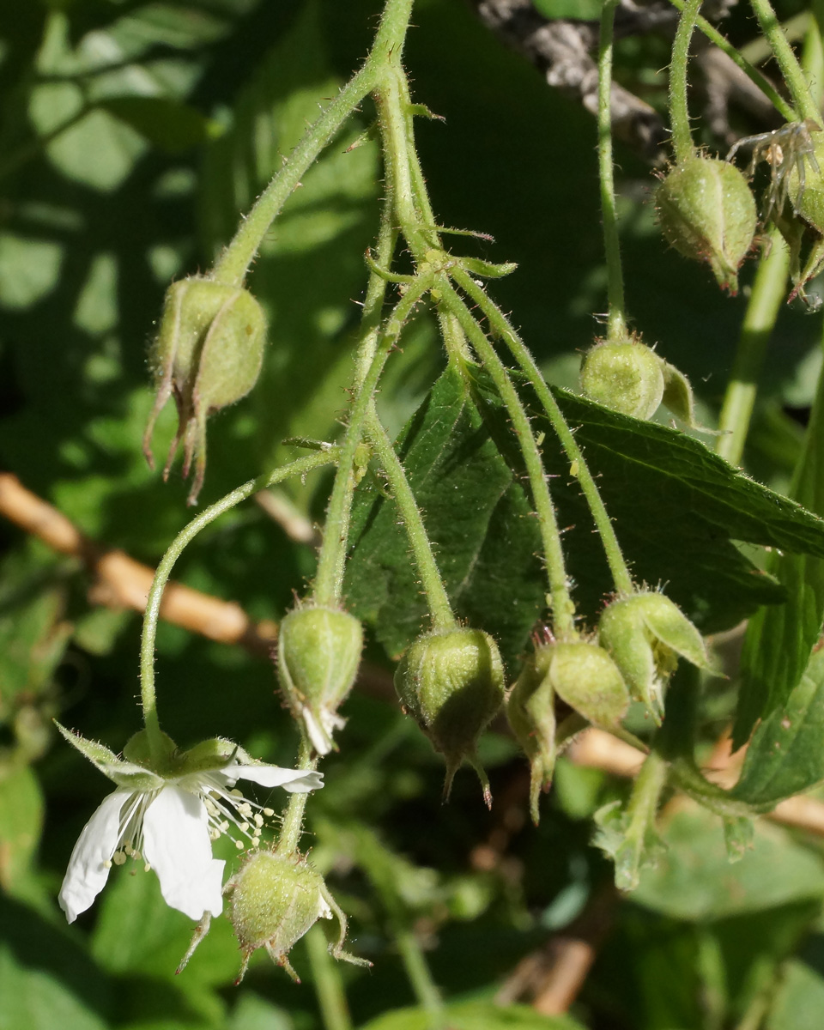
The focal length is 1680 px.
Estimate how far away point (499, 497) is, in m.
0.18
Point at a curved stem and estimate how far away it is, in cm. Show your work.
Pixel: (530, 463)
Edges: (444, 275), (577, 633)
Apparent size = sqrt((577 - 444)^2 + (633 - 275)^2) = 382 px
Physical size: about 3.6 cm
Depth = focal length * physical size / apparent size = 1680 * 3.6 / 382 = 15.8 cm
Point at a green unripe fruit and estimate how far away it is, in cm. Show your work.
Pixel: (202, 362)
Edges: (189, 500), (221, 282)
Apparent size = sqrt((221 - 189)^2 + (500 - 282)^2) = 220 px
Physical size: about 2.1 cm
Depth = focal length * physical size / apparent size = 1680 * 2.1 / 220 = 16.0 cm
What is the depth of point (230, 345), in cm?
15.8
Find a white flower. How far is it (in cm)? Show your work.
Pixel: (170, 819)
Edges: (63, 881), (314, 772)
Apparent size = sqrt((314 - 63)^2 + (881 - 772)^2) = 274 px
Physical size: about 2.7 cm
Depth = focal length * physical size / apparent size = 1680 * 2.7 / 274 = 16.6 cm
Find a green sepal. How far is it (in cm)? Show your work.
Pixel: (112, 763)
Edges: (55, 724), (160, 786)
Apparent size = sqrt((160 - 55)^2 + (786 - 724)^2) = 122 px
Physical size: about 1.2 cm
Depth = focal length * physical size / apparent size = 1680 * 1.2 / 122 = 16.5 cm
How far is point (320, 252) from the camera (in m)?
0.23
